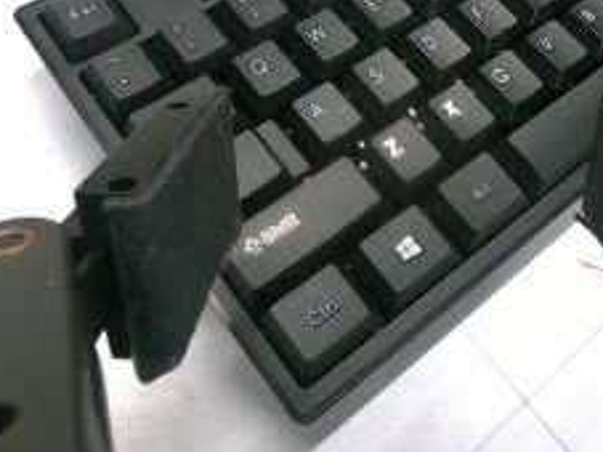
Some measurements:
A card covers exactly one half of the image, left or right. Which half must it be if the part of the keyboard located at column 418, row 6 is showing?
left
As a diptych made by cutting this image in two, which panel omits the part of the keyboard located at column 418, row 6, right or left?
left
